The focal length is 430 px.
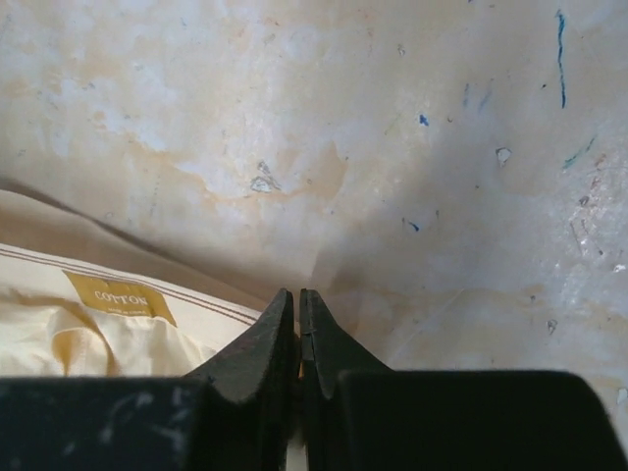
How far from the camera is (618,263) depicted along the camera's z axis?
12.2 cm

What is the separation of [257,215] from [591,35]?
4.64 inches

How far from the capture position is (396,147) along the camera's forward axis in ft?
0.45

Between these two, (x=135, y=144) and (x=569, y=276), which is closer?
(x=569, y=276)

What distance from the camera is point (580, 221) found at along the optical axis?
0.12 meters

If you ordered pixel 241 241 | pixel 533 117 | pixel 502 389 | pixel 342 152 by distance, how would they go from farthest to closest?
pixel 241 241
pixel 342 152
pixel 533 117
pixel 502 389

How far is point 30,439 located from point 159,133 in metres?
0.16

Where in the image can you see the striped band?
(31, 257)

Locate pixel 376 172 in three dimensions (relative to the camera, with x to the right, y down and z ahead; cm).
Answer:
(2.1, -2.1, 14.3)

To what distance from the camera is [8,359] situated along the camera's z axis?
231mm

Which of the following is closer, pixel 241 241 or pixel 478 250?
pixel 478 250

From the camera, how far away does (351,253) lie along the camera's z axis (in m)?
0.15

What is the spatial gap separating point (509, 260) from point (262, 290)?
94mm

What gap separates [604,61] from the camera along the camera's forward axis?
11.0 cm

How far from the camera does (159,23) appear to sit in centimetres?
15.8

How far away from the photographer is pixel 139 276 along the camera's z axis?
7.14 inches

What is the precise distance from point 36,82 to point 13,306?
0.11 m

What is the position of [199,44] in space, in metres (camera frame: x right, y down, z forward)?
(-0.042, -0.070, 0.154)
